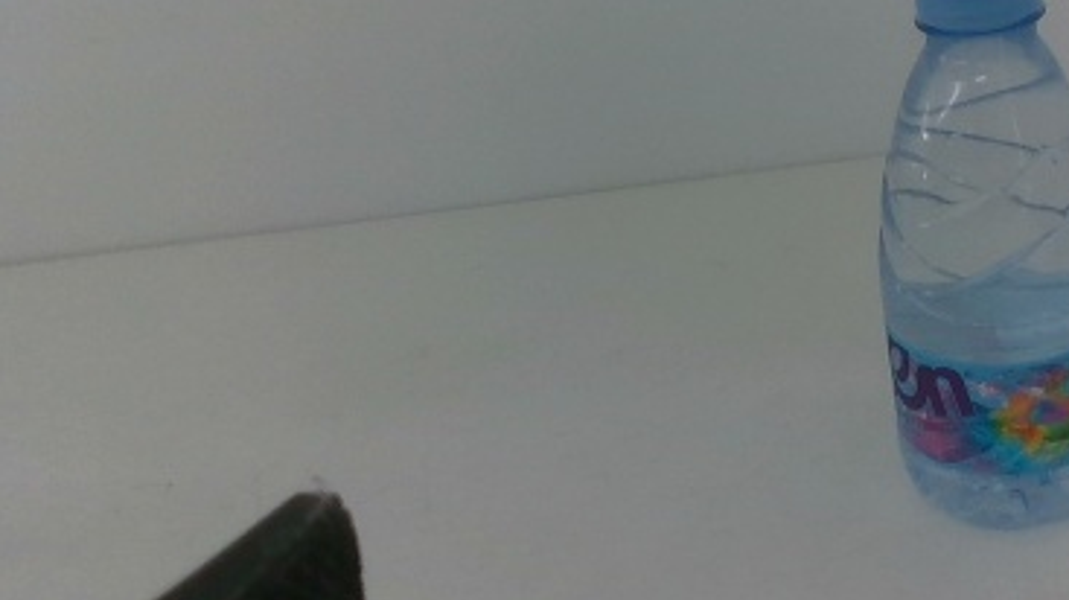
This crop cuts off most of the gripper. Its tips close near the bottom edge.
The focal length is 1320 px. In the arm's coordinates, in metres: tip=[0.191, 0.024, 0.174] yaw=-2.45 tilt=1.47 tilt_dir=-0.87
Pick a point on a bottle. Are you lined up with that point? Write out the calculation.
Bottle: pixel (994, 208)
Where the gripper would land if it went straight down: below the image
Offset right in the image ≈ 0.061 m
Offset up in the image ≈ 0.205 m
Image right, in the arm's axes = (cos(yaw), sin(yaw)) = (cos(-2.45), sin(-2.45)) = (-0.770, -0.638)
Image up, in the arm's axes = (-sin(yaw), cos(yaw)) = (0.638, -0.770)
Move = offset right · image right + offset up · image up = 0.061 · (-0.770, -0.638) + 0.205 · (0.638, -0.770) = (0.084, -0.197) m
New position = tip + move = (0.191, 0.024) + (0.084, -0.197) = (0.275, -0.173) m
Length of the move = √(0.084² + (-0.197)²) = 0.214 m
Lined up (within 0.02 m)? 0.214 ≥ 0.02, so no
